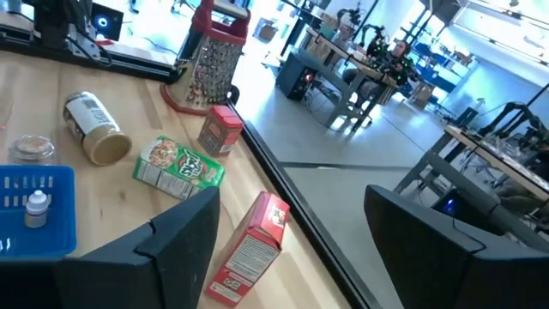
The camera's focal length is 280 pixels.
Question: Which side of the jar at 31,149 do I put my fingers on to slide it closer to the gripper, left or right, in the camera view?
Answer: Left.

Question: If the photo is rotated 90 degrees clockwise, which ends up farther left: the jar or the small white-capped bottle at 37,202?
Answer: The small white-capped bottle.

